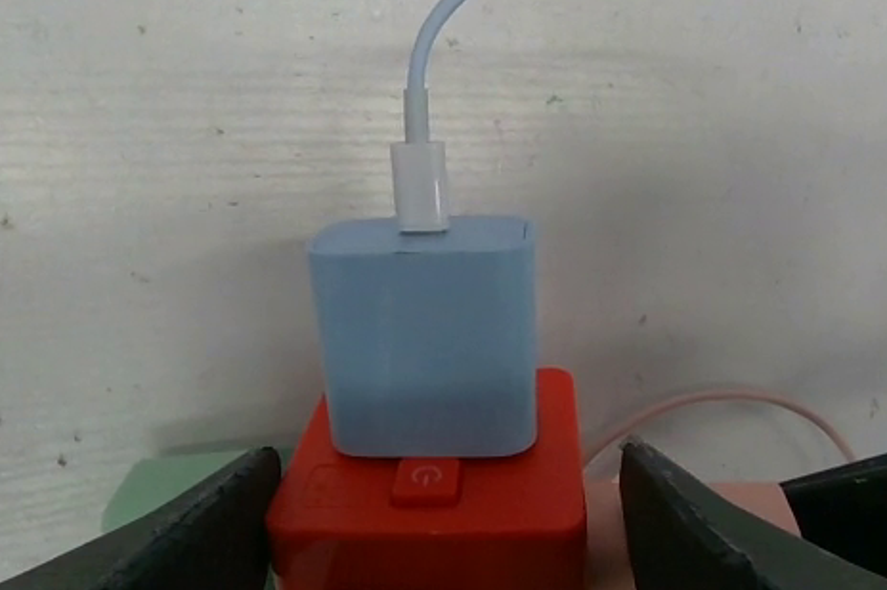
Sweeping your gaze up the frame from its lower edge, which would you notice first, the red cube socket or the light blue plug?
the red cube socket
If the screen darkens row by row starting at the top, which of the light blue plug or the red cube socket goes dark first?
the light blue plug
